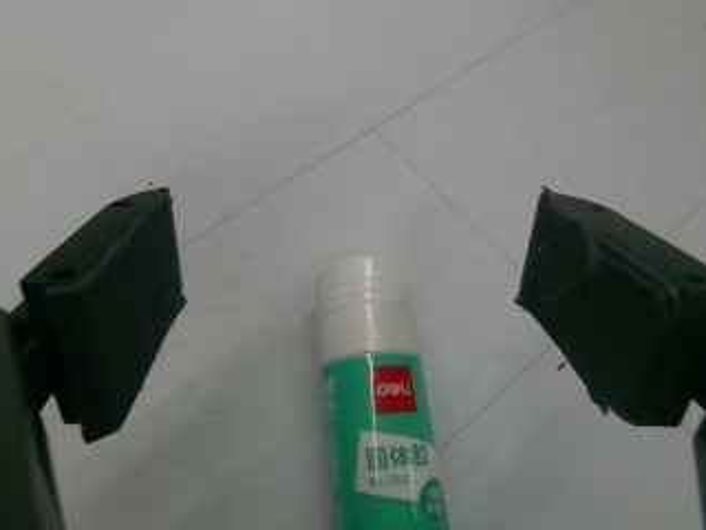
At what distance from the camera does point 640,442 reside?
0.13m

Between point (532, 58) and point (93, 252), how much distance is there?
0.18 m

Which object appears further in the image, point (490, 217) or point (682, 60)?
point (682, 60)

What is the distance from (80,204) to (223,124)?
0.06 metres

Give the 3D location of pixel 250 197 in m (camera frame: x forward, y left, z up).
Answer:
(0.154, 0.034, 0.022)

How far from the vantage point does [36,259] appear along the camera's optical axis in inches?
5.44

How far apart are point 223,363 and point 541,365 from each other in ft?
0.29

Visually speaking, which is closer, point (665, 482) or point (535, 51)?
point (665, 482)

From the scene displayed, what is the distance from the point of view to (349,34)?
191mm

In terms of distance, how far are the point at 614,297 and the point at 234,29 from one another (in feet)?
0.56

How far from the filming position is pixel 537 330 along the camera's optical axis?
142 millimetres

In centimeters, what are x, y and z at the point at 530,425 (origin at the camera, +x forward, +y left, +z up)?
(13.0, -4.7, -4.2)

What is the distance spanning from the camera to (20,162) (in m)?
0.15

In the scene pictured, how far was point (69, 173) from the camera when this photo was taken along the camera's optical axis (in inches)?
6.00

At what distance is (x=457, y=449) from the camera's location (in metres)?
0.12

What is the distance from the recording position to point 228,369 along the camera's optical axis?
12.9 centimetres

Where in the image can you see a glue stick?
(380,407)

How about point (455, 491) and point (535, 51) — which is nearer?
point (455, 491)
